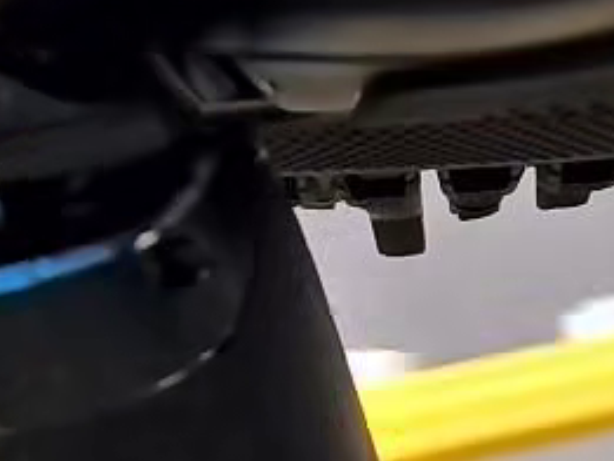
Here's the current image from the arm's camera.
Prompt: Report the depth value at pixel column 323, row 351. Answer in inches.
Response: 2.7 in.

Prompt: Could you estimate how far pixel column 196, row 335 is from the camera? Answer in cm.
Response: It's about 6.1 cm away.

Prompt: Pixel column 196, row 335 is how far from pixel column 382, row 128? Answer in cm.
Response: About 2.5 cm apart.

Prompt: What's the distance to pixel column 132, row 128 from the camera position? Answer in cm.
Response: Around 6.3 cm.

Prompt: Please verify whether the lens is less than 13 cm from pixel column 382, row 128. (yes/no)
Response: yes

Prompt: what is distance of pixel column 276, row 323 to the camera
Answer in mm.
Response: I'd say 65 mm.

